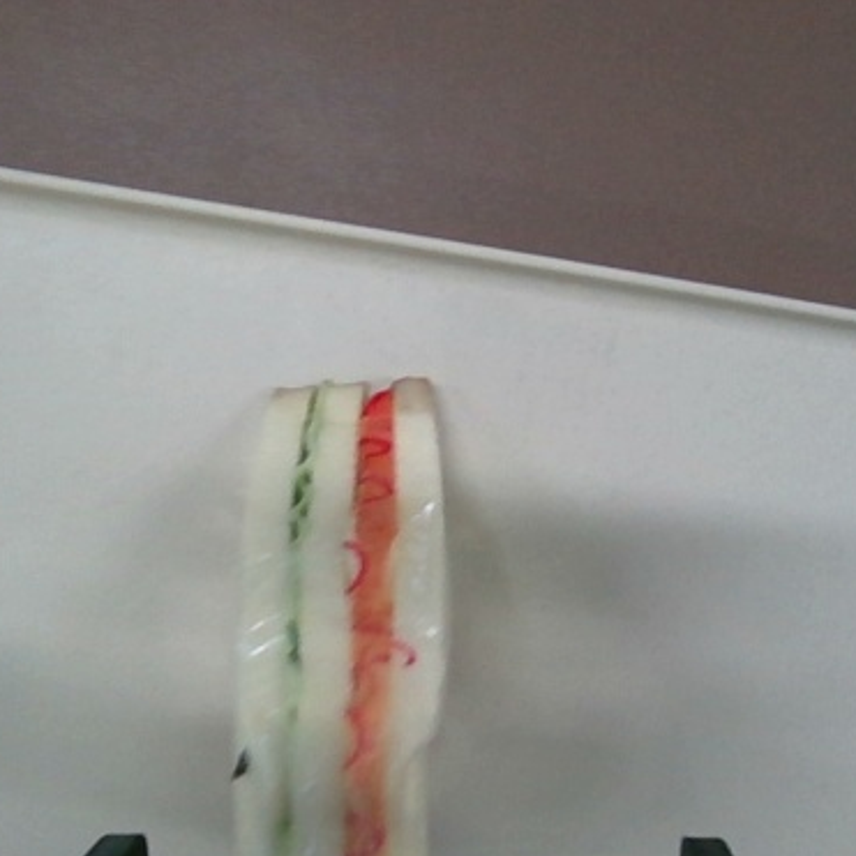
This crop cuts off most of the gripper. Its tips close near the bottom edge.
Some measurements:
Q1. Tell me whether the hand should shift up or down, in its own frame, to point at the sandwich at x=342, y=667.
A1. It's up.

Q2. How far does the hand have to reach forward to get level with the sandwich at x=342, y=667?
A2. 3.4 centimetres in the pointing direction.

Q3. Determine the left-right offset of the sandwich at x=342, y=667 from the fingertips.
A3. Something like 1.9 centimetres left.

